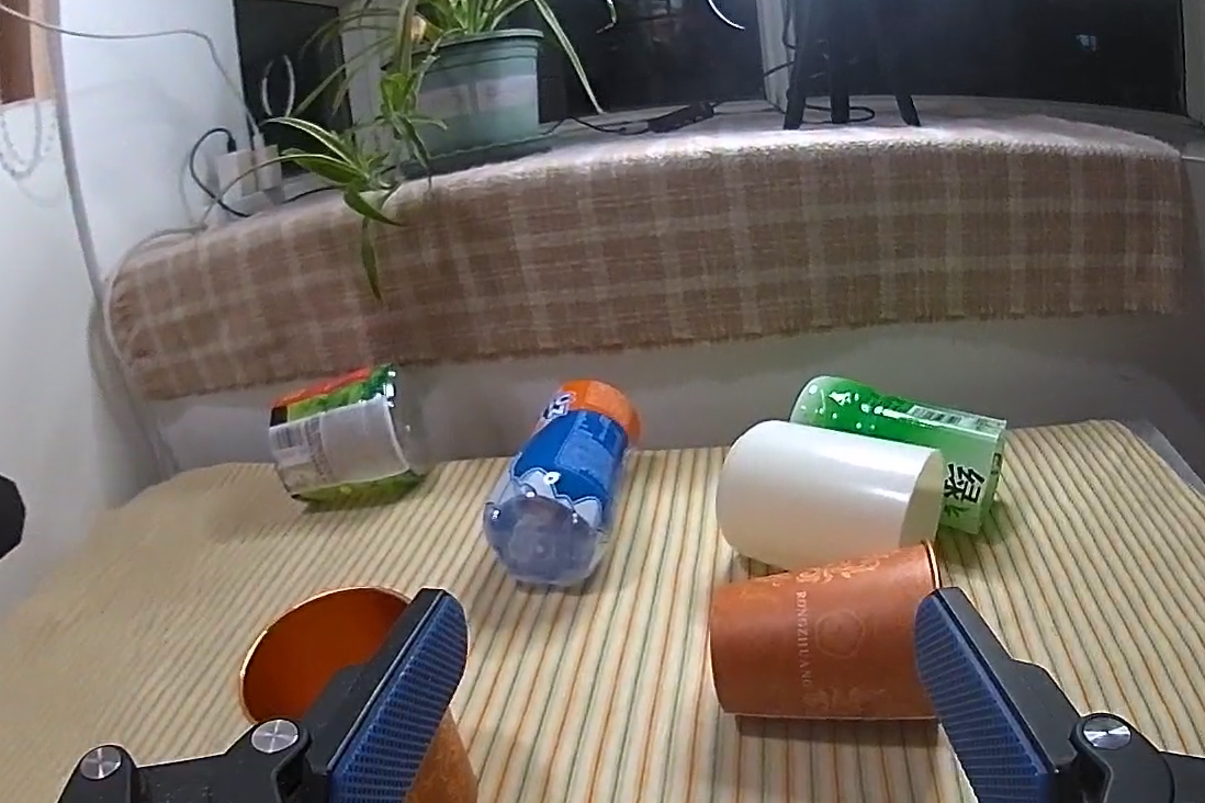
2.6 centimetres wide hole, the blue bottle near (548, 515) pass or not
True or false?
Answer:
false
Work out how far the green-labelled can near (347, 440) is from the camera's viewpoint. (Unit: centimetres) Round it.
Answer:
40
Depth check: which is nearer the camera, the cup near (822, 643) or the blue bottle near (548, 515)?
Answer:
cup
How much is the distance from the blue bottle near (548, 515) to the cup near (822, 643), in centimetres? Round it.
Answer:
15
